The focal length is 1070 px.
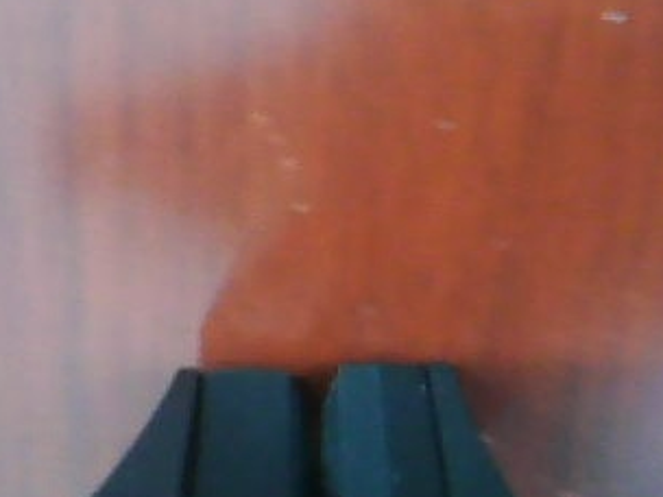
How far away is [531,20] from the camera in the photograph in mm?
103

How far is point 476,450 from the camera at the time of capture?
9.9 centimetres

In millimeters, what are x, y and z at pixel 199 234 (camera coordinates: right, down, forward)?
(-14, -2, 114)

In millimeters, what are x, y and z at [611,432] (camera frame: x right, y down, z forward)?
(31, 20, 121)

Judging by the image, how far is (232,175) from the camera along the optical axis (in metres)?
0.111

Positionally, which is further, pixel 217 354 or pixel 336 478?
pixel 217 354

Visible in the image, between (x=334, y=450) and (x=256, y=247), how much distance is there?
0.077 ft

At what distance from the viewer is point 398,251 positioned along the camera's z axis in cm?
11.3

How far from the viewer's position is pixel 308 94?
106 mm

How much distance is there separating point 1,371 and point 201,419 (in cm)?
3.2

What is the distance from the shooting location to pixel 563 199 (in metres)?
0.110

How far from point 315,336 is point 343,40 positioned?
33 millimetres

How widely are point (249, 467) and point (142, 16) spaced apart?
0.146ft

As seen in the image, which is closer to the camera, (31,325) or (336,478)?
(336,478)

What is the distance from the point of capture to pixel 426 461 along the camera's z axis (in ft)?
0.321

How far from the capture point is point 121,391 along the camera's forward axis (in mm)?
123

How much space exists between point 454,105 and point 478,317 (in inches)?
0.92

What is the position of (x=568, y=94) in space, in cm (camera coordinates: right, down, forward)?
(2.3, -1.5, 10.5)

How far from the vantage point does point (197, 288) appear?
0.383 ft
